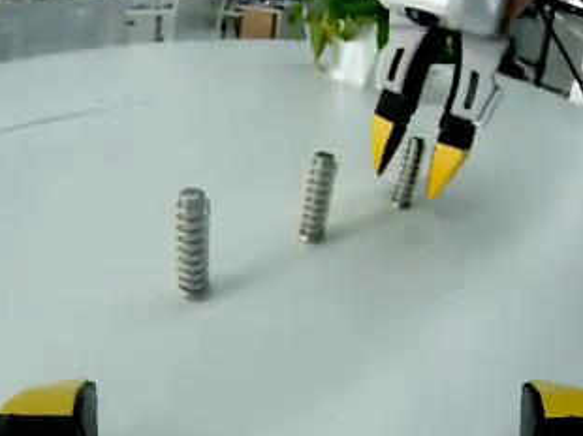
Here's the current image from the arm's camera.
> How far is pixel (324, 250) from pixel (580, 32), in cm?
640.4
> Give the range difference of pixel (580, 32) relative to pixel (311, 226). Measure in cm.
398.4
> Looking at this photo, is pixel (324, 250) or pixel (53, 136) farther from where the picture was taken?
pixel (53, 136)
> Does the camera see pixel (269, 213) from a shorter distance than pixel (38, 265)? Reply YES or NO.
NO.
